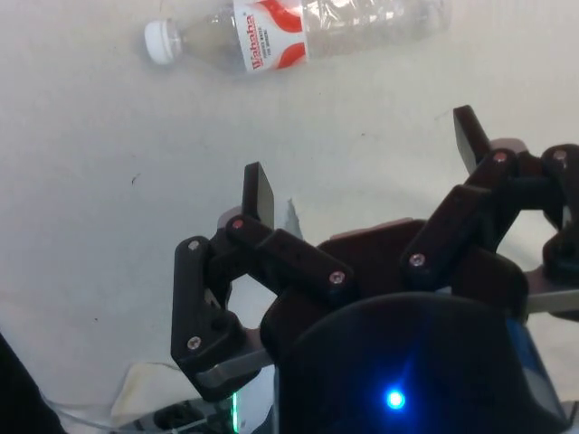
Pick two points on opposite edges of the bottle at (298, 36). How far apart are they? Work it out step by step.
True span ≈ 23.0 cm
Opposite edges: (145, 36), (426, 36)
Span in pixels = 426 − 145 = 281 px
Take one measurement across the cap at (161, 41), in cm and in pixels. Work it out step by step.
True span ≈ 2.6 cm
Opposite edges: (146, 47), (179, 36)
Span in pixels = √((179 − 146)² + (47 − 36)²) = 35 px
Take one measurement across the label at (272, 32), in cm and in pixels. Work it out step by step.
True span ≈ 4.7 cm
Opposite edges: (239, 36), (303, 29)
Span in pixels = √((303 − 239)² + (36 − 29)²) = 64 px
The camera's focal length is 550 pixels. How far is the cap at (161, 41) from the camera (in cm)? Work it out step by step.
Depth = focal length × true span / span in pixels = 550 × 2.6 / 35 = 40.9 cm
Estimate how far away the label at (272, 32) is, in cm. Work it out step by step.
Depth = focal length × true span / span in pixels = 550 × 4.7 / 64 = 40.4 cm
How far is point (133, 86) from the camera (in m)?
0.484
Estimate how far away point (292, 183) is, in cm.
55.3
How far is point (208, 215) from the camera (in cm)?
57.3
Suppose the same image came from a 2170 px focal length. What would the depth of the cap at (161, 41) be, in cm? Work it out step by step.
Depth = focal length × true span / span in pixels = 2170 × 2.6 / 35 = 161.2 cm
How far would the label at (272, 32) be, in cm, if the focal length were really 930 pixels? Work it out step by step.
Depth = focal length × true span / span in pixels = 930 × 4.7 / 64 = 68.3 cm
